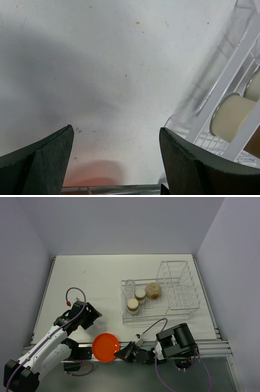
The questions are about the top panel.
How far must the fingertips go to be at the cup located at [231, 114]? Roughly is fine.
Something like 0.19 metres.

